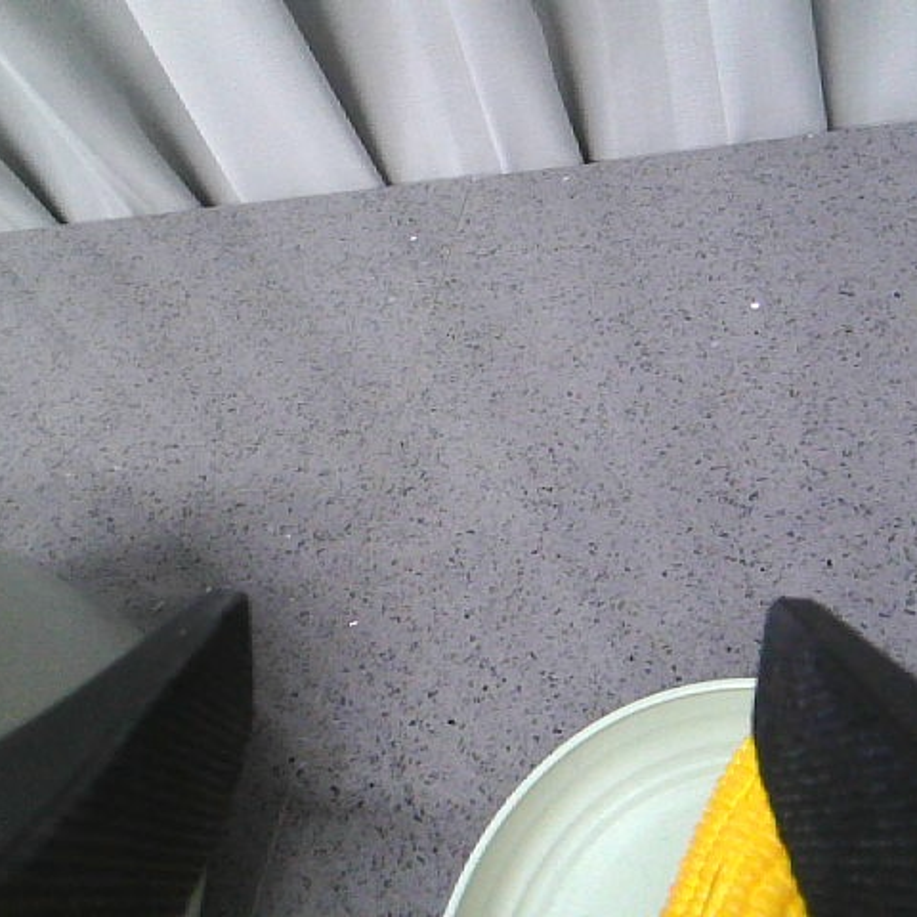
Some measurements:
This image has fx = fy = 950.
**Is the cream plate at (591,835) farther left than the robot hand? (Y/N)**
N

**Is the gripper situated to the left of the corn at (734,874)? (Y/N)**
Y

